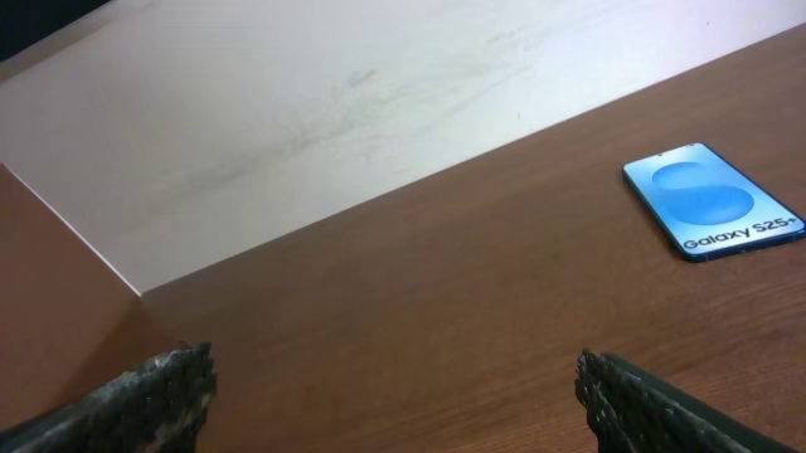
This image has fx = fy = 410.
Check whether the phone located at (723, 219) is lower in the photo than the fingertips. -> No.
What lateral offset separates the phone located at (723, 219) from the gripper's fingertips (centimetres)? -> 24.6 centimetres to the right.
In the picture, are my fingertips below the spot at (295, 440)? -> No.
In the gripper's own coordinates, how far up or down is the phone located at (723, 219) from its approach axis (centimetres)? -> 5.9 centimetres down.
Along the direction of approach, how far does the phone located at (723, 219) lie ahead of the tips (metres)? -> 0.211 metres.
